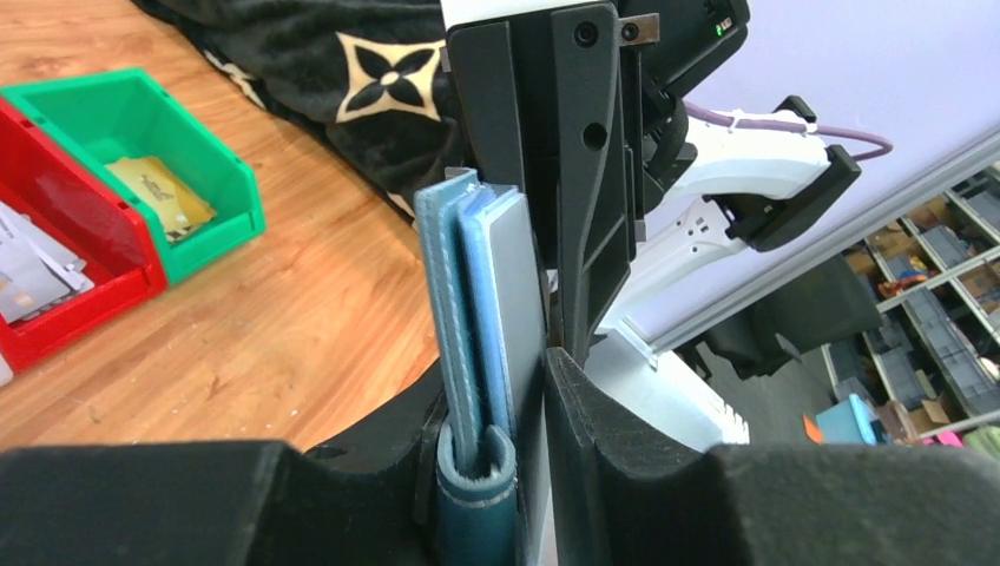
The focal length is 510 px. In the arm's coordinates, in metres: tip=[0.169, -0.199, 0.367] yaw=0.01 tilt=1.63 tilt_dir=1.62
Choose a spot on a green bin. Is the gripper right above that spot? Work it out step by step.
Green bin: pixel (218, 244)
Spot straight below the gripper: below the image
Gap right in the image ≈ -0.110 m
Gap up in the image ≈ 0.267 m
Image right, in the arm's axes = (cos(yaw), sin(yaw)) = (cos(0.01), sin(0.01)) = (1.000, 0.010)
Image up, in the arm's axes = (-sin(yaw), cos(yaw)) = (-0.010, 1.000)
Move = gap right × image right + gap up × image up = -0.110 × (1.000, 0.010) + 0.267 × (-0.010, 1.000) = (-0.113, 0.266) m
Target = tip + move = (0.169, -0.199) + (-0.113, 0.266) = (0.056, 0.067) m
Length of the move = √((-0.113)² + 0.266²) = 0.289 m
Lined up (within 0.02 m)? 0.289 ≥ 0.02, so no
